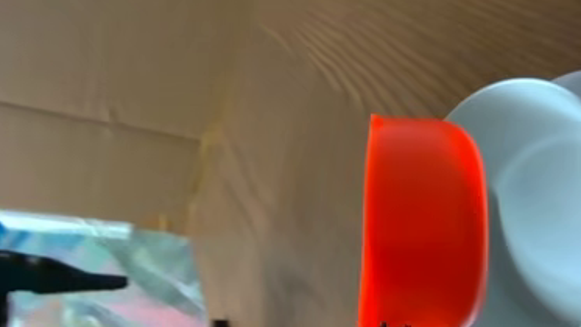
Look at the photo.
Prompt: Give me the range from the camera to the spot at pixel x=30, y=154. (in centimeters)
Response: 94.2

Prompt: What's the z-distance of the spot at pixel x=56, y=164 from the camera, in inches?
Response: 37.9

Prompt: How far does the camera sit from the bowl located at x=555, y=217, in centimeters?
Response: 22.0

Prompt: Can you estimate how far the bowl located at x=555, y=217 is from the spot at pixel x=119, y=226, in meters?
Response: 0.953

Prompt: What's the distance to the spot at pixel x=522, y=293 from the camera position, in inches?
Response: 8.9

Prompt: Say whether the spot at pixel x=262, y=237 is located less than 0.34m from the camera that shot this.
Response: No.

